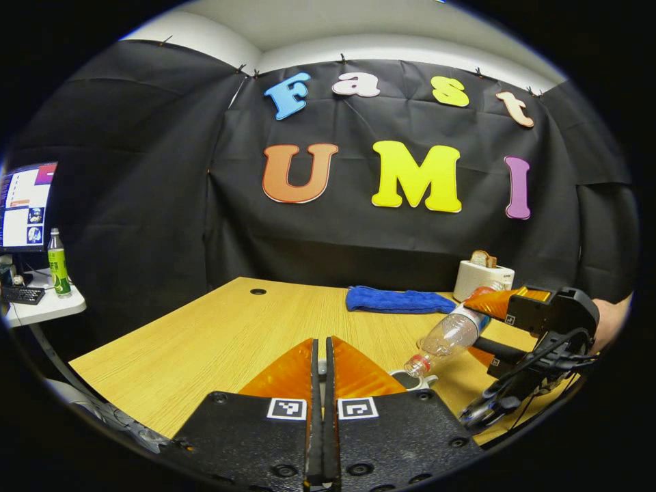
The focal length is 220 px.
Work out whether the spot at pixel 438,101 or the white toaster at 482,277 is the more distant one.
spot at pixel 438,101

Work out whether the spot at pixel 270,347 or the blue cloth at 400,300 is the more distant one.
blue cloth at 400,300

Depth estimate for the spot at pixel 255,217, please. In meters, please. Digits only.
0.813

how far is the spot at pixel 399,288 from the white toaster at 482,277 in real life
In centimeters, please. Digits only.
30.7

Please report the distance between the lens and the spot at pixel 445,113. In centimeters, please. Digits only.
67.4

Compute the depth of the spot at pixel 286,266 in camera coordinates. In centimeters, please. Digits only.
81.3

